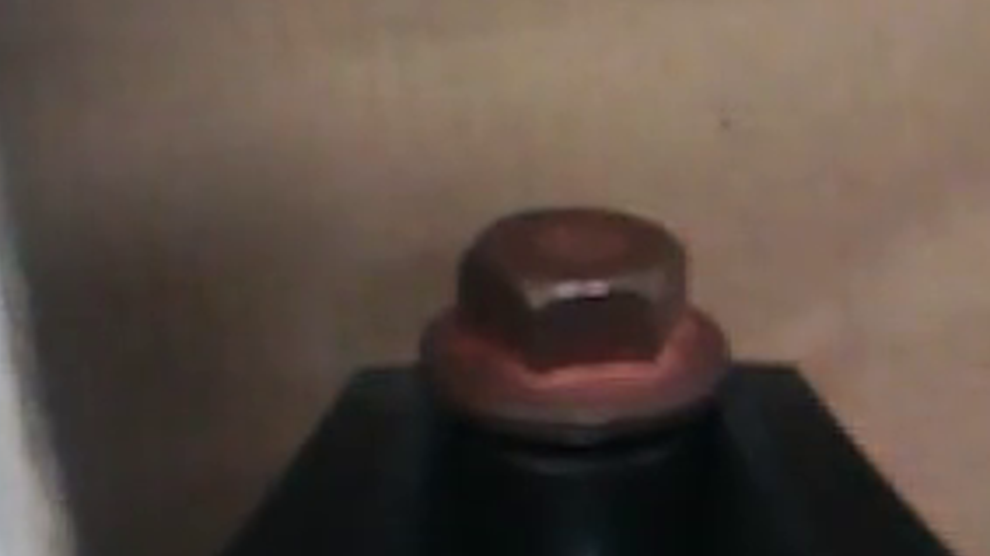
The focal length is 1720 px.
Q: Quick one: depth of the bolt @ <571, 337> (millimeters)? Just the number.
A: 103
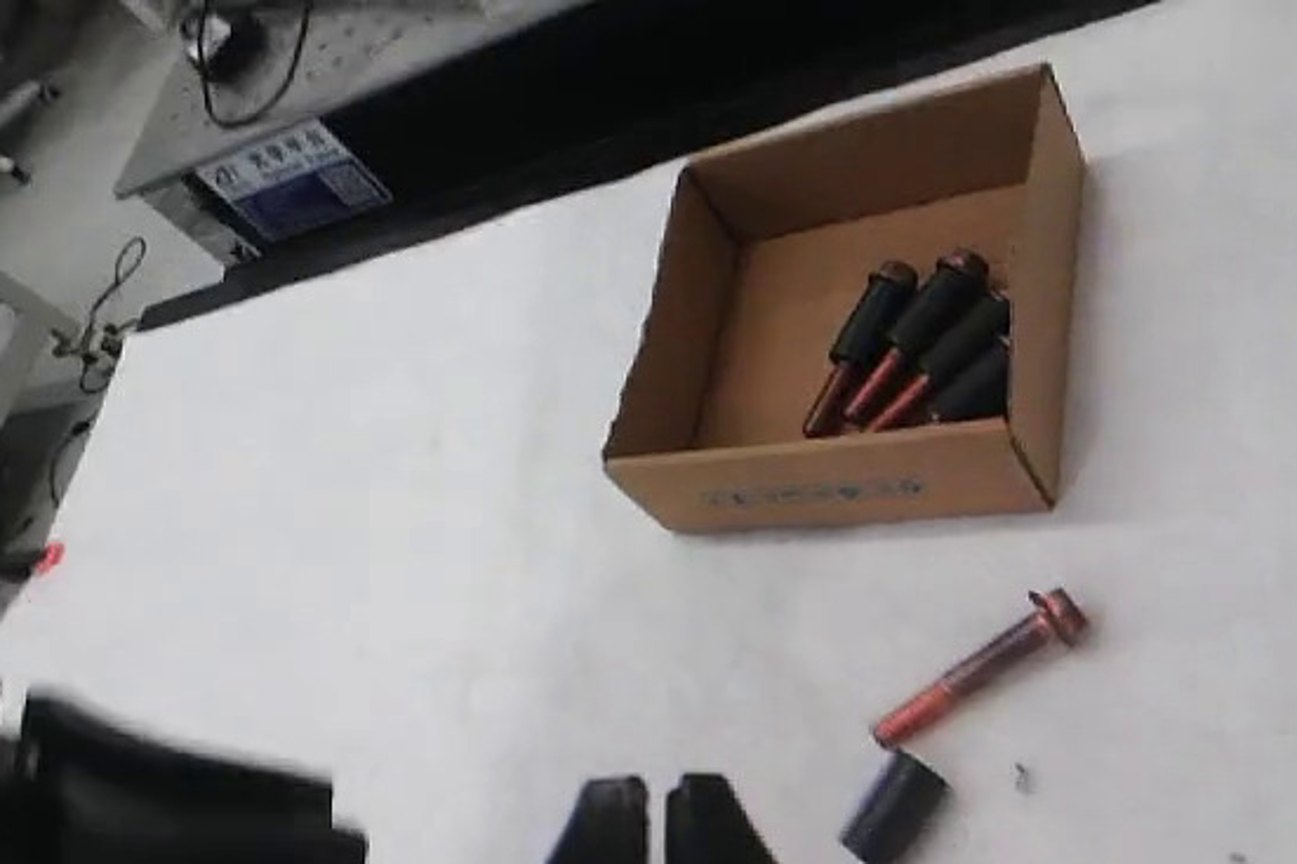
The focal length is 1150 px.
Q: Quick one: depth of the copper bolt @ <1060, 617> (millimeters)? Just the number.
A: 330
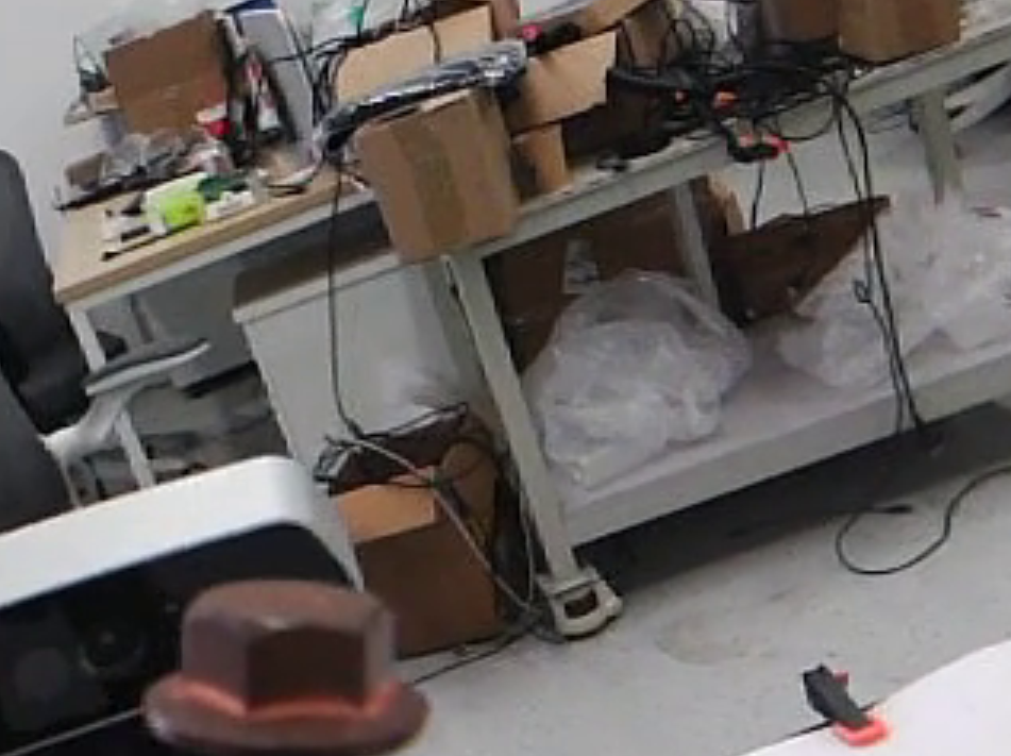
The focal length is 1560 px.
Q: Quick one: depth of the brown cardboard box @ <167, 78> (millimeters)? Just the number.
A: 3555
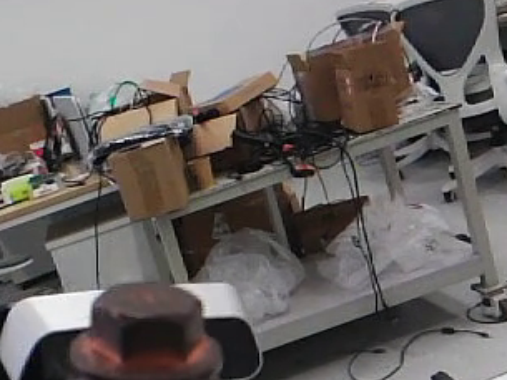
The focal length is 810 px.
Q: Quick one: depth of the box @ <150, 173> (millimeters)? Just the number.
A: 2153
